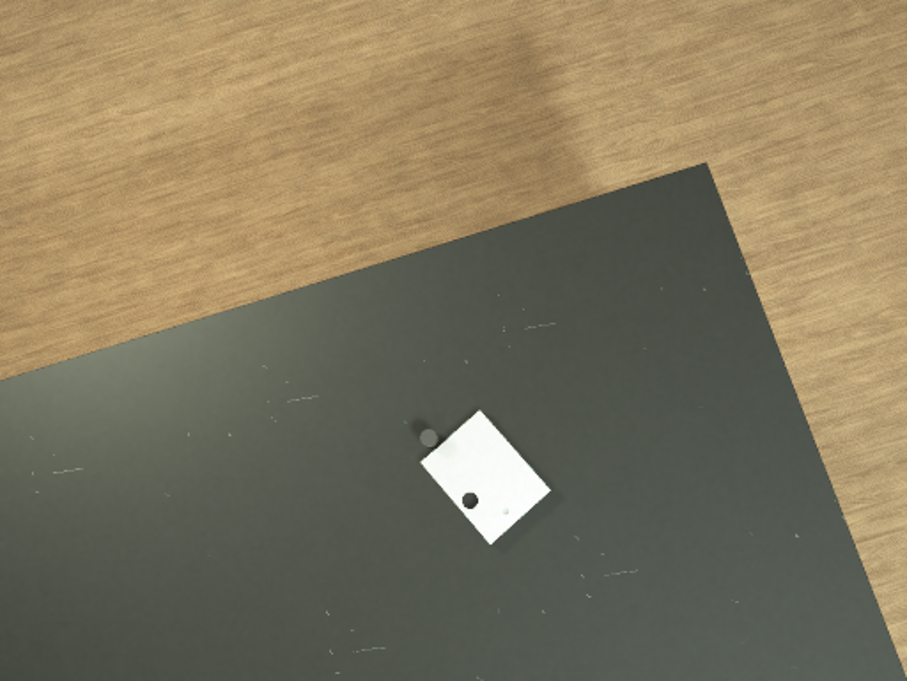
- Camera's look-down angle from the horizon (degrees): 79 deg
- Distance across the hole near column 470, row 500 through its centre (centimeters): 2 cm
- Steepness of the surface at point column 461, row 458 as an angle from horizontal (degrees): 0 deg
